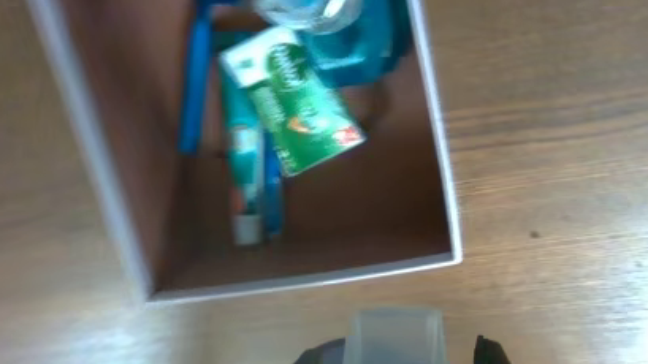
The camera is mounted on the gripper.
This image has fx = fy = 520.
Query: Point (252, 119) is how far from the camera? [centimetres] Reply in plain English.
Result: From the viewpoint of this photo, point (252, 119) is 34.7 centimetres away.
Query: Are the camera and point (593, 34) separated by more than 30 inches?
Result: no
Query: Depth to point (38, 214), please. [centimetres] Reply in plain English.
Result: The range from the camera to point (38, 214) is 43.2 centimetres.
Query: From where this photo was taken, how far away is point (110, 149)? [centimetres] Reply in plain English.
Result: The estimated depth of point (110, 149) from the camera is 31.0 centimetres.
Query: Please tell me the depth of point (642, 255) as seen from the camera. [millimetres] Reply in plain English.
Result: The depth of point (642, 255) is 326 millimetres.
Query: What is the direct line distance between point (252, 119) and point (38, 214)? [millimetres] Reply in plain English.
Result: Going straight from point (252, 119) to point (38, 214) covers 211 millimetres.
